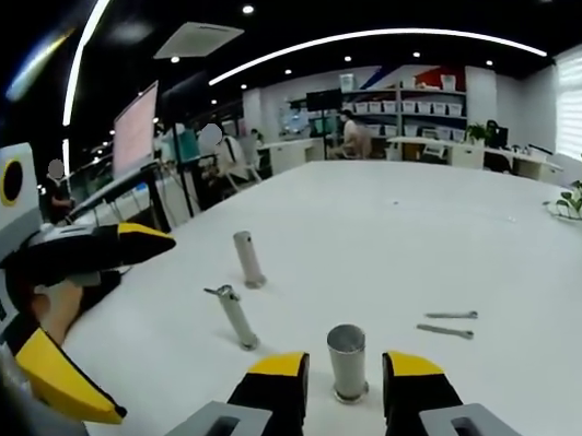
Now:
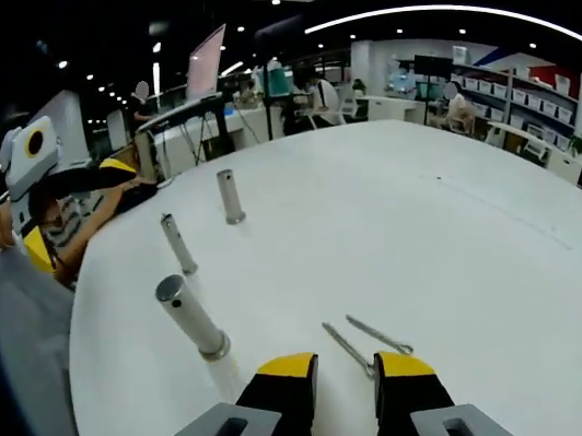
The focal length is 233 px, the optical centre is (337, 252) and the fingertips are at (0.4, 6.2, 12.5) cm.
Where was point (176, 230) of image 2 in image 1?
[235, 300]
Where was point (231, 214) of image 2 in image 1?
[251, 278]
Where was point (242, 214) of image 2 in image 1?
[262, 277]
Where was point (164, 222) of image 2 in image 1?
[224, 294]
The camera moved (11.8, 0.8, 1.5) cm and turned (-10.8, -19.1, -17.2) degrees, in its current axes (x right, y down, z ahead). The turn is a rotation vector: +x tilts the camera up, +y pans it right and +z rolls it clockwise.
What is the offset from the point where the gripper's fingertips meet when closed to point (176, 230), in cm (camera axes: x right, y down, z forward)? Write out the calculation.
Same point in image 1: (235, 300)
Lens distortion: too large to triangulate
Estimated depth ≈ 16.7 cm
Right of the camera ≈ -14.1 cm
Down from the camera ≈ -1.9 cm
Offset = (right, down, depth) − fingertips = (-14.1, -1.9, 16.7) − (0.4, 6.2, 12.5) = (-14.5, -8.1, 4.2) cm
Is that point where the fingertips would close? no
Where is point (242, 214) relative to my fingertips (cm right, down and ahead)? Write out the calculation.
Same point in image 1: (262, 277)
Lens distortion: small
Corrected for the turn = (262, 277) rotated by (10.8, 19.1, 17.2) degrees = (344, 222)
Disparity in x = 344 − 242 = 102 px
Pixels from centre = 344 − 337 = 7 px
Depth = (focal length × move right − pixels from centre × move ahead) ÷ disparity = (233 × 11.8 − 7 × 1.5) ÷ 102 = (2749.4 − 10.5) ÷ 102 = 2738.9 ÷ 102 = 26.9 cm
Right of the camera ≈ -11.9 cm
Down from the camera ≈ -4.7 cm
Offset = (right, down, depth) − fingertips = (-11.9, -4.7, 26.9) − (0.4, 6.2, 12.5) = (-12.3, -10.9, 14.4) cm
Is that point where the fingertips would close? no
